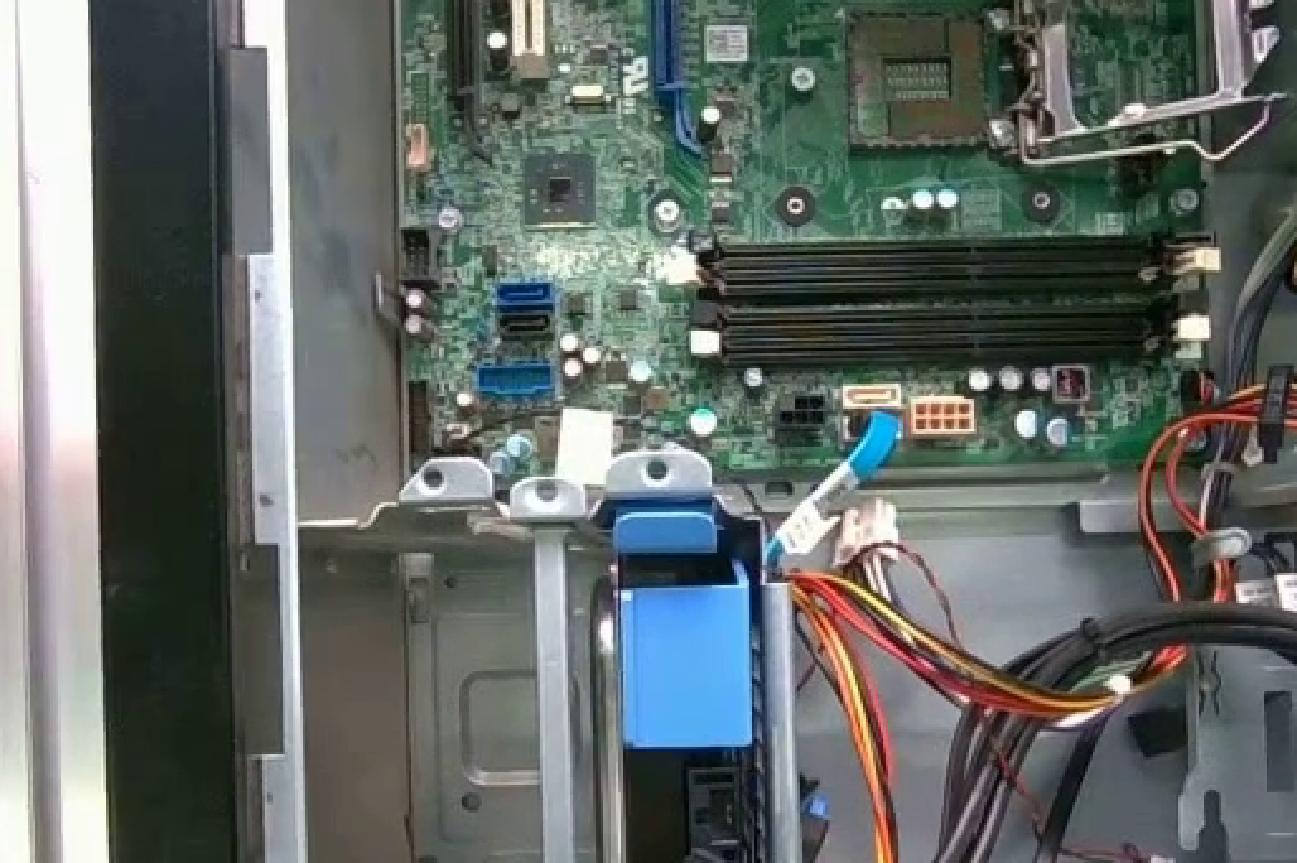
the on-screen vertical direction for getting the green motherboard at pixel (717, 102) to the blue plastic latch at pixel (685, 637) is down
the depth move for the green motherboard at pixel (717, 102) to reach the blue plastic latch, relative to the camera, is closer
